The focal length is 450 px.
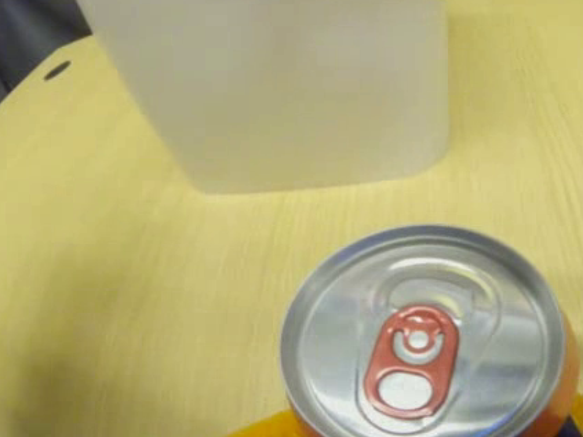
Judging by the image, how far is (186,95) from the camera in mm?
224

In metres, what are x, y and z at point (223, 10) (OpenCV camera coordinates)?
(-0.038, -0.103, 0.177)

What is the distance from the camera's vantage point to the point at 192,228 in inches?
10.75

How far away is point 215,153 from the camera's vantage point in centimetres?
25.8

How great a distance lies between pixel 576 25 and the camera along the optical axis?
0.990 ft

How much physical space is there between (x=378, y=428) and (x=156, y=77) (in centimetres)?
20.8

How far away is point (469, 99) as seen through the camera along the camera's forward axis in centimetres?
27.3

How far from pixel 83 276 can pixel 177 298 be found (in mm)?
93

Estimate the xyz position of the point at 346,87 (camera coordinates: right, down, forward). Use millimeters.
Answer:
(24, -72, 205)

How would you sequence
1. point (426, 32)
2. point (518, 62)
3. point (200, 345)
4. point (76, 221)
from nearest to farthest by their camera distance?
point (426, 32), point (200, 345), point (518, 62), point (76, 221)

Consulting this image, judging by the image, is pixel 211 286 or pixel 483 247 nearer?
pixel 483 247

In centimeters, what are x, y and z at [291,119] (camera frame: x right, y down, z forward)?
(-0.2, -5.8, 22.5)

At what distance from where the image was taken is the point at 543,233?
0.616 feet

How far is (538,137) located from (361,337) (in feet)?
0.68

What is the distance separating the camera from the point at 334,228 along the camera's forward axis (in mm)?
237

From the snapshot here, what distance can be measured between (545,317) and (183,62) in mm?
201

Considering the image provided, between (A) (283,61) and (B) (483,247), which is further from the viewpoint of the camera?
(A) (283,61)

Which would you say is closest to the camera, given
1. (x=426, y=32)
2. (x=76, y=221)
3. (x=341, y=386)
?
(x=341, y=386)

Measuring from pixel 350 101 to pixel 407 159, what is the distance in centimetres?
5.3

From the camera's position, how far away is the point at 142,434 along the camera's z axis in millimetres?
191

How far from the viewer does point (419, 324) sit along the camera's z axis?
89 mm
